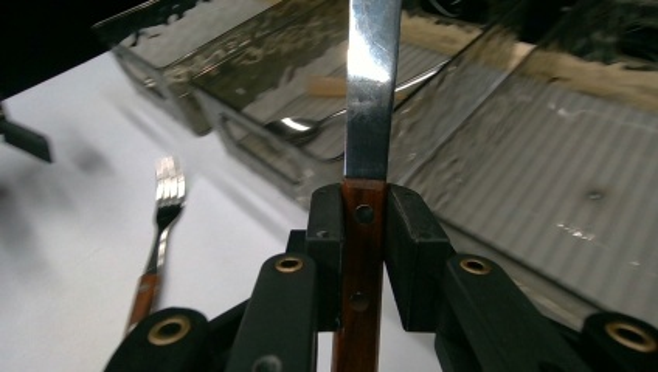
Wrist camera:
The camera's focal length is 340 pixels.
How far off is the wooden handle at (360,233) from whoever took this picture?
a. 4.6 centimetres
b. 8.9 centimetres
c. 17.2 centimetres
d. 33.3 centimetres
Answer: b
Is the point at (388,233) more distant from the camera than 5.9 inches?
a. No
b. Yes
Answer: a
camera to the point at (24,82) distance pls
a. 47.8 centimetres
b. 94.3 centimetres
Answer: a
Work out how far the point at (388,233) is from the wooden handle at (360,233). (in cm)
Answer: 0.7 centimetres
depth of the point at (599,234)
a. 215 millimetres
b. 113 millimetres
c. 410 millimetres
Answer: a
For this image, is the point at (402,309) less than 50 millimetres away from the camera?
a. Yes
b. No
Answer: b
